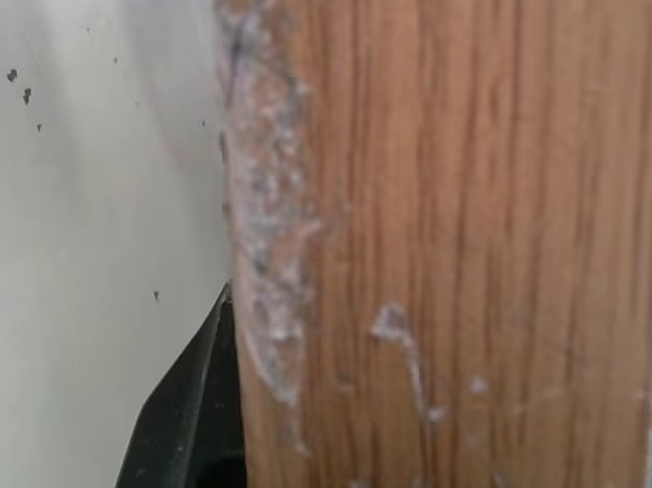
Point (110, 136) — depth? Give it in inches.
Approx. 8.3 in
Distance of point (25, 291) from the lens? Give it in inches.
Approx. 6.6 in
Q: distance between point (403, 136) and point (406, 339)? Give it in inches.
Approx. 0.9 in
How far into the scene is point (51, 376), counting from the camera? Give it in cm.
Approx. 17.3 cm
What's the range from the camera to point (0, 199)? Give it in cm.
Approx. 16.1 cm
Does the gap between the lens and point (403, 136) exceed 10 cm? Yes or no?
No
